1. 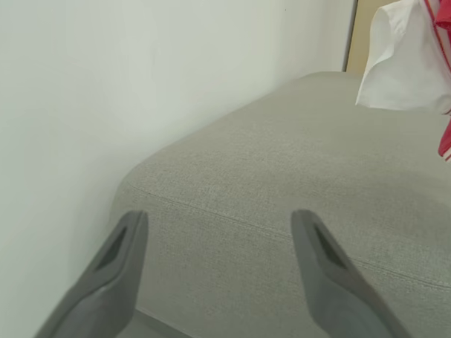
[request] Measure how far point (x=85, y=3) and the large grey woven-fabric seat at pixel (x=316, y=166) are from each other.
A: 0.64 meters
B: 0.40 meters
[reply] B
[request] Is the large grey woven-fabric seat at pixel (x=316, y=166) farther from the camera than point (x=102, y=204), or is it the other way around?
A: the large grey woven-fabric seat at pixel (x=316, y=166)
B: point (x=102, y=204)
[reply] B
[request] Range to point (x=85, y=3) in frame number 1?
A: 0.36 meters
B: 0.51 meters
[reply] B
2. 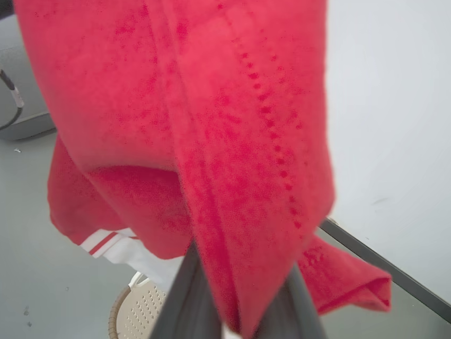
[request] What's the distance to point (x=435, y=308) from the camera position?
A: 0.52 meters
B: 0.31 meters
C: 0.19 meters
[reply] A
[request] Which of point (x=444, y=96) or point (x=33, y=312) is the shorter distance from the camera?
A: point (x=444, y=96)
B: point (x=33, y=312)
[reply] A
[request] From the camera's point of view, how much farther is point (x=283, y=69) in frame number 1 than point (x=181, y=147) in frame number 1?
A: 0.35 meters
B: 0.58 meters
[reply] B
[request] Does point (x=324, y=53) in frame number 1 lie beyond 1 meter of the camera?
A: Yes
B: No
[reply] A
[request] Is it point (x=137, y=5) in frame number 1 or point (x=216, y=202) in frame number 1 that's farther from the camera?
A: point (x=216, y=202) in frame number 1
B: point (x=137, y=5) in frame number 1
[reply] B
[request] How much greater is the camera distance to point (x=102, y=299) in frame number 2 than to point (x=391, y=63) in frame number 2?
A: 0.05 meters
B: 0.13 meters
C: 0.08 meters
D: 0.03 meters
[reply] B
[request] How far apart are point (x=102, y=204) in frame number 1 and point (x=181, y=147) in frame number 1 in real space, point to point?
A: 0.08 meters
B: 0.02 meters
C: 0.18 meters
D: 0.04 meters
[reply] C
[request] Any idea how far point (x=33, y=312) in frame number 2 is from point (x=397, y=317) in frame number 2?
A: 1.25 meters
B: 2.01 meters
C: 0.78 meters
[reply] C
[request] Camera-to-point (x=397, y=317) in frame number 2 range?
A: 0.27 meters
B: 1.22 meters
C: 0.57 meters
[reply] C
